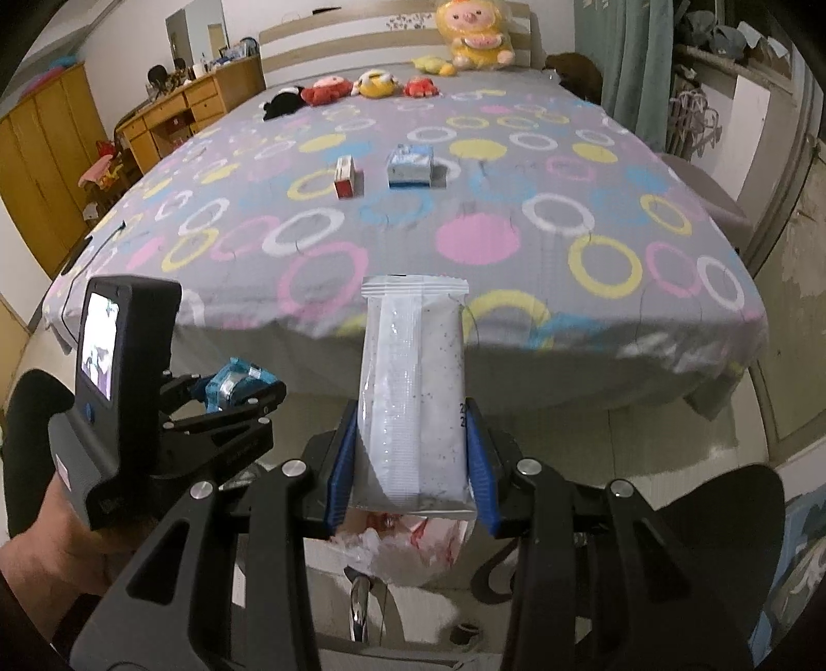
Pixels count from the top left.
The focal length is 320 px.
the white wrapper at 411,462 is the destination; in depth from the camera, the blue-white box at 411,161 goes closer
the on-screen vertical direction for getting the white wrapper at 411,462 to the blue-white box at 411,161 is up
